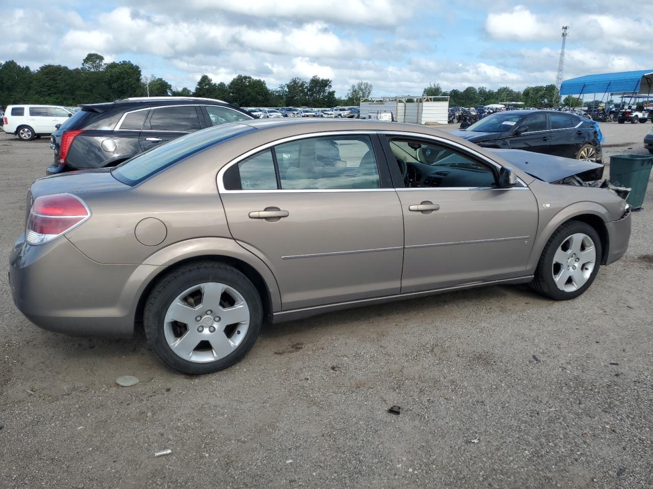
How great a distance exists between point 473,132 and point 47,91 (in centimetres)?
7344

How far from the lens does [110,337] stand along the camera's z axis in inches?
129

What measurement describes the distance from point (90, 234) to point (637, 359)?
11.9ft

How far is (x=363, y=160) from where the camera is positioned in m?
3.88

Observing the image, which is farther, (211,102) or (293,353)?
(211,102)

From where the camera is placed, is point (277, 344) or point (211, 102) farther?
point (211, 102)

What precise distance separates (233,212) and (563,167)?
3.51 metres

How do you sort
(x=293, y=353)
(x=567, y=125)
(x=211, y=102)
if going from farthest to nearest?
(x=567, y=125)
(x=211, y=102)
(x=293, y=353)

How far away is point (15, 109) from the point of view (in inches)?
1022

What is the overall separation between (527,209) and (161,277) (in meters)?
2.86

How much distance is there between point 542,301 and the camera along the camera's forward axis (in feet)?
15.4

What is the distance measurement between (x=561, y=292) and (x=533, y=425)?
2010 millimetres

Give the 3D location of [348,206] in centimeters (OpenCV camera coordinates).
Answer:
(15, -26, 365)

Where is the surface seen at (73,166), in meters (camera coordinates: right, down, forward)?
(-3.37, -1.04, 7.09)

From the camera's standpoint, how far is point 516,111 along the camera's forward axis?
11.8 m

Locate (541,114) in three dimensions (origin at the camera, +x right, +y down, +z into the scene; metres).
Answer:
(4.68, -2.83, 11.61)

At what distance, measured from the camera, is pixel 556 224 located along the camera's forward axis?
442 centimetres

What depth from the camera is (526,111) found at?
38.3 ft

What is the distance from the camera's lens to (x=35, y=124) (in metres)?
26.1

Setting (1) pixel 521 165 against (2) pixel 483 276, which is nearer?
(2) pixel 483 276

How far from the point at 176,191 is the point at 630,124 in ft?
148

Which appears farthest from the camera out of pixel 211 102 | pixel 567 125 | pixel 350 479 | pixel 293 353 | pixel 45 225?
pixel 567 125

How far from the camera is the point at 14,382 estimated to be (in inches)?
131
